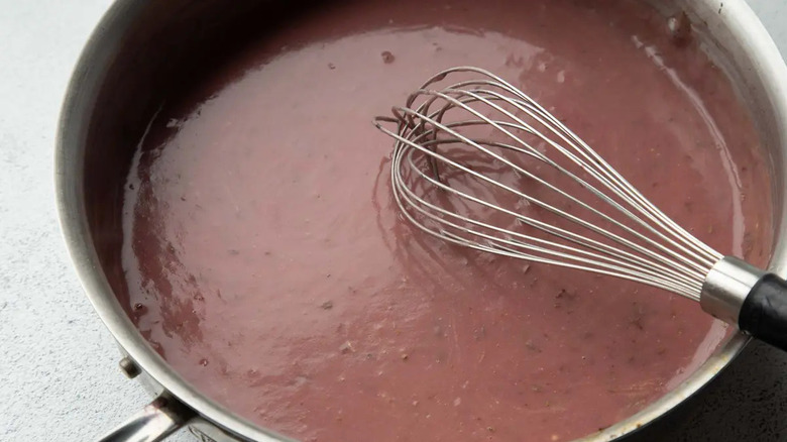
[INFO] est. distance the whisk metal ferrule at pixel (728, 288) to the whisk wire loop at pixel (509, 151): 152 millimetres.
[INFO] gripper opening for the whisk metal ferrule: 21 millimetres.
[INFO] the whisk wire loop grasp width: 61 millimetres.
